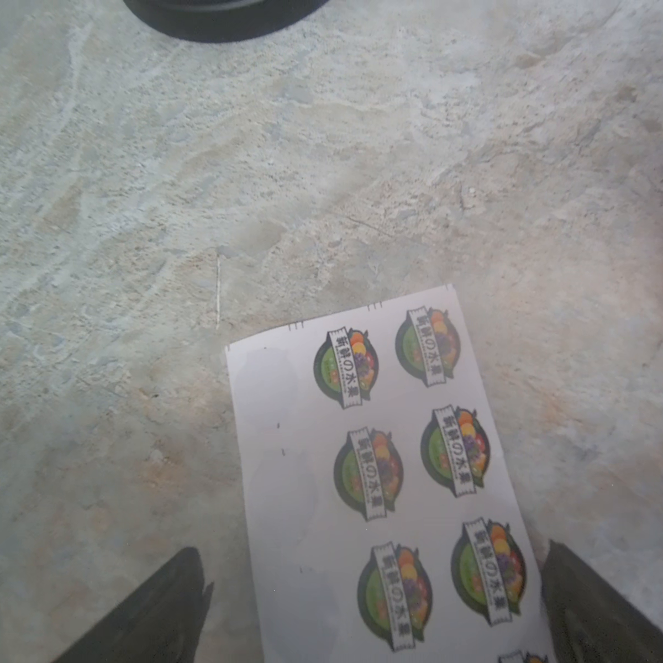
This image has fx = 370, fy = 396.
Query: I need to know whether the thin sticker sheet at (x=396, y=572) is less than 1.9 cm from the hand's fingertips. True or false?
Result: true
